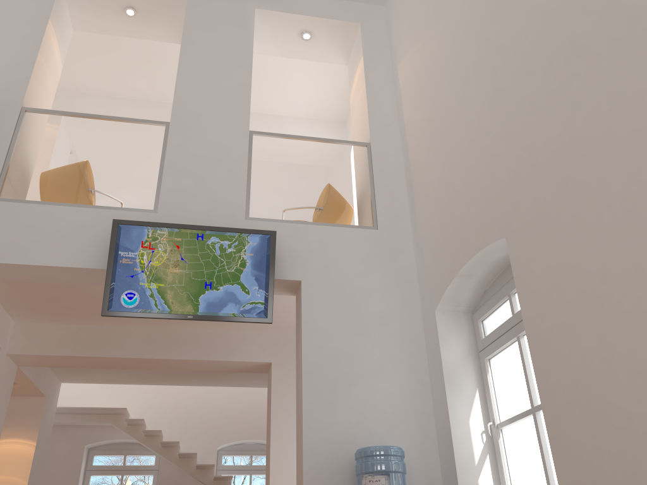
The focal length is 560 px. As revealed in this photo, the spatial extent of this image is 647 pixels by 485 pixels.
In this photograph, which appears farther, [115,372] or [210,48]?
[115,372]

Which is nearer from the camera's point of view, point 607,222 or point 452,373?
point 607,222

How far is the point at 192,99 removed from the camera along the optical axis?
589 cm

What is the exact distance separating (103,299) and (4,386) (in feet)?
10.4

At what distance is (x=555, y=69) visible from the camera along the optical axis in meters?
3.29

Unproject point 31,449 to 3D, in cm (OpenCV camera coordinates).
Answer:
(-416, 296, 799)

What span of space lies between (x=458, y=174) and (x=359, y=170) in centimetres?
151

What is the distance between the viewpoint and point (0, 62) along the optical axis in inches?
222

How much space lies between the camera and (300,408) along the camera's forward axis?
4636 millimetres

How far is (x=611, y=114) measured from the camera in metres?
2.77

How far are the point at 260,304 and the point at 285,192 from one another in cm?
129

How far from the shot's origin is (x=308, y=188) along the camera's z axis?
18.5 ft

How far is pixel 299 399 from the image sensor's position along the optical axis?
15.4ft

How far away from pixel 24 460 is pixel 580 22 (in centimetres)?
856

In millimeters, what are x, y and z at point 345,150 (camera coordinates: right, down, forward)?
(239, -980, 5970)

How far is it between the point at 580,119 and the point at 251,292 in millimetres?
2898

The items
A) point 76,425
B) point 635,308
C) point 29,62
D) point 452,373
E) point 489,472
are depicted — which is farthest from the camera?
point 76,425

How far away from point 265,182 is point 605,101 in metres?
3.40

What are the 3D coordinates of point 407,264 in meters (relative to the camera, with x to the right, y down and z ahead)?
(0.81, 0.21, 5.40)

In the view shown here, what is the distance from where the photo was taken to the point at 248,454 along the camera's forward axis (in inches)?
418

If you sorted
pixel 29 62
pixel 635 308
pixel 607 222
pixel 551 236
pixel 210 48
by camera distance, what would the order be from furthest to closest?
pixel 210 48 → pixel 29 62 → pixel 551 236 → pixel 607 222 → pixel 635 308

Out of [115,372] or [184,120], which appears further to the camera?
[115,372]

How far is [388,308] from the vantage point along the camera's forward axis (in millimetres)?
5122
